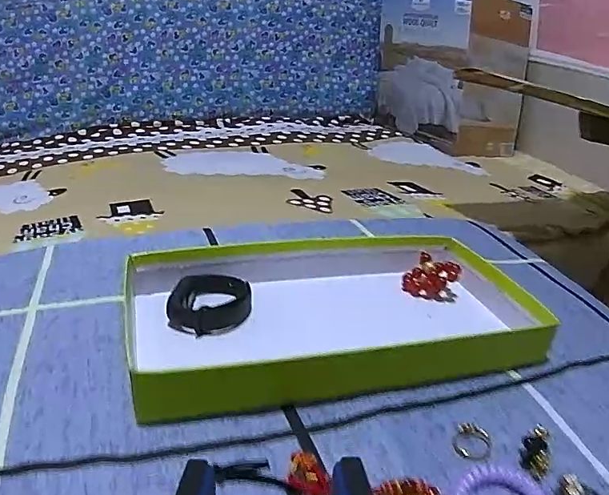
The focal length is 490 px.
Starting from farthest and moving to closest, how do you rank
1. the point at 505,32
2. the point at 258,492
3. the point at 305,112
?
the point at 305,112 → the point at 505,32 → the point at 258,492

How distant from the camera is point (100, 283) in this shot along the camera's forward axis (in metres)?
0.37

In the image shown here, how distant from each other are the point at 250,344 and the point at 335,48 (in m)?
1.44

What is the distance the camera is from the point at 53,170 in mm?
995

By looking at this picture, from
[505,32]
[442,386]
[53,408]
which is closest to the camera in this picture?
[53,408]

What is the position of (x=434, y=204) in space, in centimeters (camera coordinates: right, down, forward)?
(23.5, -8.3, 88.0)

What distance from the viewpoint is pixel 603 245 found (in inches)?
33.15

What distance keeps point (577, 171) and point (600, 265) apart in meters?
0.63

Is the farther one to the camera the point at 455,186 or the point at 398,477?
the point at 455,186

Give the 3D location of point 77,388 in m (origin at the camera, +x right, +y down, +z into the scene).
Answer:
(-0.130, 0.077, 0.252)

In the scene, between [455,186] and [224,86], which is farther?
[224,86]

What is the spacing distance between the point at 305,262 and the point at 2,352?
239 millimetres

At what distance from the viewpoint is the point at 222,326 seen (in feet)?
1.03

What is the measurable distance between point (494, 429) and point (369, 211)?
1.903 ft

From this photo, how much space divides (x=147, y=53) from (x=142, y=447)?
4.352 ft

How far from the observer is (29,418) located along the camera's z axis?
223 mm

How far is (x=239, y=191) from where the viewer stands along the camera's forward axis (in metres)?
0.87

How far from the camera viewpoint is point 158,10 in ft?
4.16

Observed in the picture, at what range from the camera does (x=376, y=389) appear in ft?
0.88

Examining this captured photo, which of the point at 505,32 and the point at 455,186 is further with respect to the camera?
the point at 505,32

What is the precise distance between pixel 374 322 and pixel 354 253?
0.264 ft

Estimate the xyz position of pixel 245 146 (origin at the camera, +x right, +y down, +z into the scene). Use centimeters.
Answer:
(-14.8, -26.2, 125.1)

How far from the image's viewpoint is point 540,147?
144.4 centimetres
